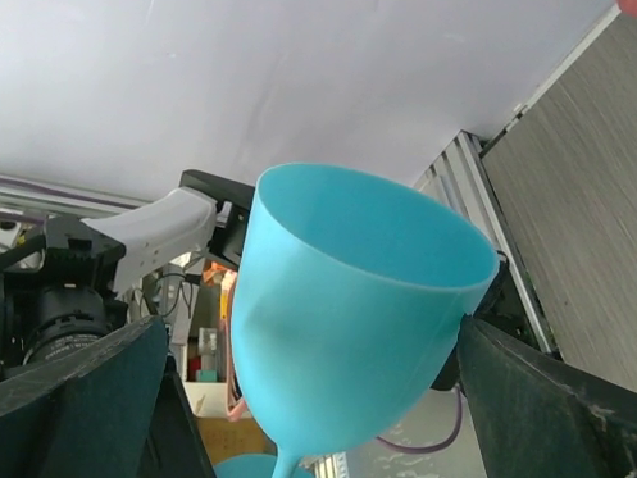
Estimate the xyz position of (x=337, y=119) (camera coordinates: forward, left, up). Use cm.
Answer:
(69.9, -2.6, 16.3)

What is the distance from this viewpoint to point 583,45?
1.858 ft

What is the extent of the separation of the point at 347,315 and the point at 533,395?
5.8cm

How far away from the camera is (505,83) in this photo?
673 mm

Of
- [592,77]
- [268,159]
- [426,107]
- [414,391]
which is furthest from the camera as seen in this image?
[268,159]

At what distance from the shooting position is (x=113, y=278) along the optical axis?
1.372 feet

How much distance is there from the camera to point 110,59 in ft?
1.938

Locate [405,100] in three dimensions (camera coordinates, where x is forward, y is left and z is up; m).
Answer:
(0.682, -0.117, 0.184)

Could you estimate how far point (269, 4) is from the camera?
55.6 centimetres

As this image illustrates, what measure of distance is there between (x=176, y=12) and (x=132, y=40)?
2.49 inches

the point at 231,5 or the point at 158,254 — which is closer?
the point at 158,254

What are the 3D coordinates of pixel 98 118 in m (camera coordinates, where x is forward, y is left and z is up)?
(0.658, 0.286, 0.156)

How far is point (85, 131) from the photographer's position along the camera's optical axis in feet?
2.203

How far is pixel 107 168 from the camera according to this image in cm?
73.2

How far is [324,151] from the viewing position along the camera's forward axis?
0.746 m

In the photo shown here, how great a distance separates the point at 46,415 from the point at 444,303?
103 millimetres

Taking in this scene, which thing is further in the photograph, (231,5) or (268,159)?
(268,159)

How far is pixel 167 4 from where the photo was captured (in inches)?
21.47

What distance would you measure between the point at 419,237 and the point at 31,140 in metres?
0.648

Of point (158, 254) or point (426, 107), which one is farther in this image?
point (426, 107)

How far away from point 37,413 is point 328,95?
0.625 meters

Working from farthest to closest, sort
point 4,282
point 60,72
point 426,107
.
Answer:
1. point 426,107
2. point 60,72
3. point 4,282

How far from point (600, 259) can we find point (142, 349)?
0.491m
